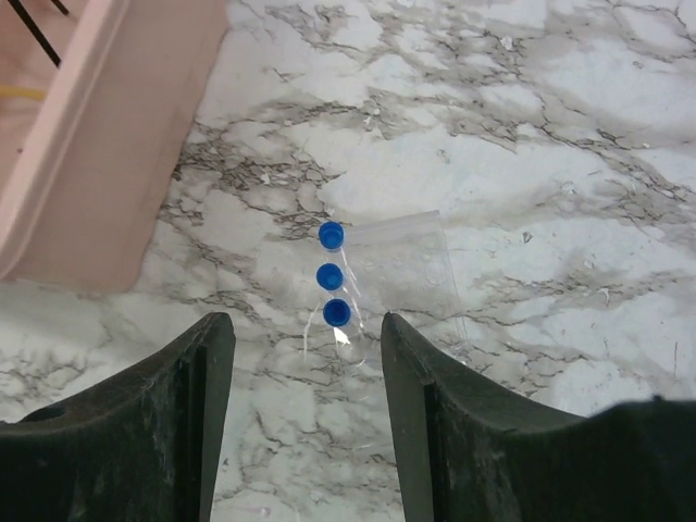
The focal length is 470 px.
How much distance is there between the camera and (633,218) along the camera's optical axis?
31.4 cm

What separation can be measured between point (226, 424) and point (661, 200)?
31.8 centimetres

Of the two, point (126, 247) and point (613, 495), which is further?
point (126, 247)

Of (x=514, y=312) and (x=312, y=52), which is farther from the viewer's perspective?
(x=312, y=52)

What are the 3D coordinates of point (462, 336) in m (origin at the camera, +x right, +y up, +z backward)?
(0.072, -0.048, -0.303)

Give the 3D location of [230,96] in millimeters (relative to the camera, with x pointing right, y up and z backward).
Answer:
(-92, 129, -364)

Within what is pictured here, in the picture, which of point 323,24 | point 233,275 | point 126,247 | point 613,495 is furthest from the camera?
point 323,24

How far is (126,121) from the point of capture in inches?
10.25

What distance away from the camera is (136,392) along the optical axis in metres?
0.083

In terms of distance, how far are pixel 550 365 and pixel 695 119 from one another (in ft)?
0.644

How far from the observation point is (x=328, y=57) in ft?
1.197

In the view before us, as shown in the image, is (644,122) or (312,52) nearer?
(644,122)

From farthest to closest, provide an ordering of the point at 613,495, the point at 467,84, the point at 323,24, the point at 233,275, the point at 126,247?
the point at 323,24
the point at 467,84
the point at 233,275
the point at 126,247
the point at 613,495

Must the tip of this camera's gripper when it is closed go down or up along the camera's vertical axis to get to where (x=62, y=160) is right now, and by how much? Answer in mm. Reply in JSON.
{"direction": "up", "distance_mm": 67}

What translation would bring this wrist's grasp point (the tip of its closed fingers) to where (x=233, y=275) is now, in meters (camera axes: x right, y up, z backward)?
(-0.067, 0.010, -0.178)

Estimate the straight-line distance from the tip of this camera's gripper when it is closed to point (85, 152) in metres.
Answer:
0.161

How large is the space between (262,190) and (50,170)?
6.17 inches

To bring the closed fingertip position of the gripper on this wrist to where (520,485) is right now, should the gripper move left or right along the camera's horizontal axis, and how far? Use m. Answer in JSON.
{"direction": "right", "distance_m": 0.032}

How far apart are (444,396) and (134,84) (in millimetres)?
256

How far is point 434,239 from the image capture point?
321 millimetres

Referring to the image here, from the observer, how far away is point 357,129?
34.7cm

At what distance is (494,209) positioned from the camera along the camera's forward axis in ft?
1.059

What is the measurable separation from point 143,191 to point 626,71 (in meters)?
0.344

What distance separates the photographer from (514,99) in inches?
13.48

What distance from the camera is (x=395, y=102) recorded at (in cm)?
35.0

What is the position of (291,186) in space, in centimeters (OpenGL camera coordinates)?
(-4.1, 5.4, -34.0)

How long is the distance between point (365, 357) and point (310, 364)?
36 millimetres
